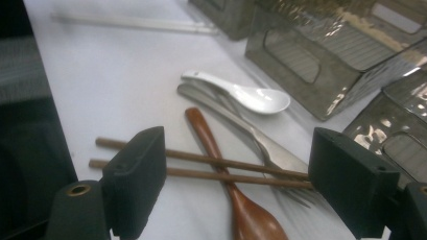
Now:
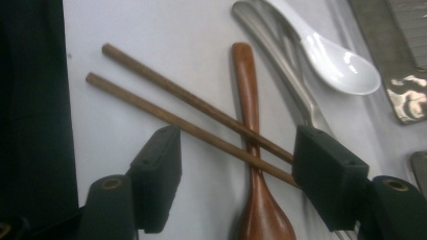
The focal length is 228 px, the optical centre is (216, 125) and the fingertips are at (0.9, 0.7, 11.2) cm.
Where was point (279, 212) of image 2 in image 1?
[257, 207]
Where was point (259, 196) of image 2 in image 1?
[238, 201]
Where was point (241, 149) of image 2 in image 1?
[213, 173]
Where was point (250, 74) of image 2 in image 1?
[203, 124]
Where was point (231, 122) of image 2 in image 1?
[199, 158]
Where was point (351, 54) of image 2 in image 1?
[262, 90]
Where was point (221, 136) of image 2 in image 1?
[195, 169]
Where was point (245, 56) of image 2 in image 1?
[196, 115]
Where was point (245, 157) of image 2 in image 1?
[218, 176]
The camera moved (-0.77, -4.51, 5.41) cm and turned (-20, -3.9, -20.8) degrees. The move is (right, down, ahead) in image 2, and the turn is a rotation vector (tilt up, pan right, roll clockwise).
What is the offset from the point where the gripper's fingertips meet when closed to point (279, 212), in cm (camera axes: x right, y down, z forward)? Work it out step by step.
Same point in image 1: (257, 207)
Lens distortion: small
Corrected for the turn = (257, 207) rotated by (20, 3.9, 20.8) degrees = (253, 137)
Parallax in y = 137 - 212 = -75 px
Pixels from centre = 137 - 125 = 12 px
Depth = (focal length · move down - pixels from centre · move ahead) / parallax = (228 · (-4.51) - 12 · 5.41) / (-75) = (-1028.28 - 64.92) / (-75) = -1093.2 / (-75) = 14.6 cm
Right of the camera = (x - centre x) · depth / focal length = (279 - 216) · 14.6 / 228 = 4.0 cm
Down from the camera = (y - centre y) · depth / focal length = (212 - 125) · 14.6 / 228 = 5.6 cm
From the fingertips = (right, down, depth) - fingertips = (4.0, 5.6, 14.6) - (0.9, 0.7, 11.2) = (3.1, 4.9, 3.4) cm
Is that point where the fingertips would close? no
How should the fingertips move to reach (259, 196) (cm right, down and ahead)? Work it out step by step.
Same point in image 1: (238, 201)
Lens distortion: small
Corrected for the turn = (238, 201) rotated by (20, 3.9, 20.8) degrees = (239, 126)
Parallax in y = 126 - 196 = -70 px
Pixels from centre = 126 - 125 = 1 px
Depth = (focal length · move down - pixels from centre · move ahead) / parallax = (228 · (-4.51) - 1 · 5.41) / (-70) = (-1028.28 - 5.41) / (-70) = -1033.69 / (-70) = 14.8 cm
Right of the camera = (x - centre x) · depth / focal length = (259 - 216) · 14.8 / 228 = 2.8 cm
Down from the camera = (y - centre y) · depth / focal length = (196 - 125) · 14.8 / 228 = 4.6 cm
From the fingertips = (right, down, depth) - fingertips = (2.8, 4.6, 14.8) - (0.9, 0.7, 11.2) = (1.9, 3.9, 3.6) cm
Is that point where the fingertips would close? no
